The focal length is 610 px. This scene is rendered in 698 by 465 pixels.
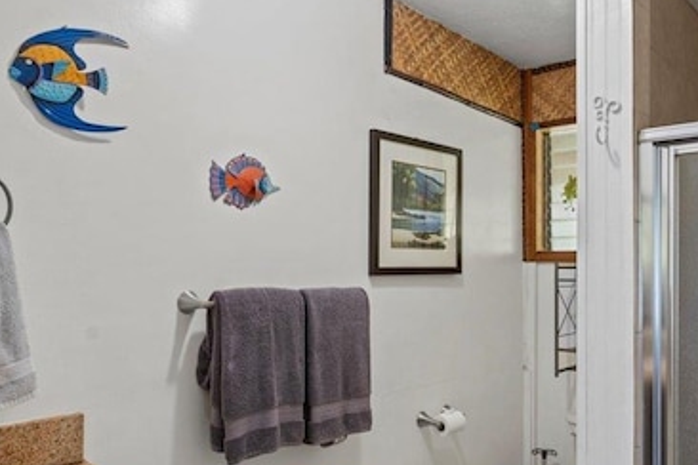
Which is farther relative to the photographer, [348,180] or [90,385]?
[348,180]

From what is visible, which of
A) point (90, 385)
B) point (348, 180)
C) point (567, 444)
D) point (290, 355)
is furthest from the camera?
point (567, 444)

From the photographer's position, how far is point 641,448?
1407 mm

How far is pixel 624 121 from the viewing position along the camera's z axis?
148 cm

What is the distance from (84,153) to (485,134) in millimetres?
1680

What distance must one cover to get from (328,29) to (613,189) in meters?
0.99

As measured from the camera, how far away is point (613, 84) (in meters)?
1.51

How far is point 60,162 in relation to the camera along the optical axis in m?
1.36

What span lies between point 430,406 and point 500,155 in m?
1.15

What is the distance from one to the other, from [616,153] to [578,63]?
0.27m

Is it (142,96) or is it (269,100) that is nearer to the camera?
(142,96)

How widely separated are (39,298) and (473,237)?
1.67 meters

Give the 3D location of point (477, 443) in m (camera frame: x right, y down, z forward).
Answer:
(0.54, 0.88, 2.47)

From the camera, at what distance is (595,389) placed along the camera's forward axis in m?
1.48

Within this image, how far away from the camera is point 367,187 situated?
2.05 meters

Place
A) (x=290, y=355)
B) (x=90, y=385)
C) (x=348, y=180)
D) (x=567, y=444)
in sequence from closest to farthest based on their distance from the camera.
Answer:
(x=90, y=385) < (x=290, y=355) < (x=348, y=180) < (x=567, y=444)

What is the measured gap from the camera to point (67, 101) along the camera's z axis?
54.0 inches

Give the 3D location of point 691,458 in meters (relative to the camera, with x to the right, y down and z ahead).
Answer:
(0.82, 0.54, 1.35)

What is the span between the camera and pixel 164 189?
1.52 meters

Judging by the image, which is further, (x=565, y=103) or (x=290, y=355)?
(x=565, y=103)

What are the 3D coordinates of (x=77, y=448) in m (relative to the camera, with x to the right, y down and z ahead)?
(-0.56, 0.46, 1.32)

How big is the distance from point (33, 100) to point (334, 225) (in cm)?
87

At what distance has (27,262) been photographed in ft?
4.26
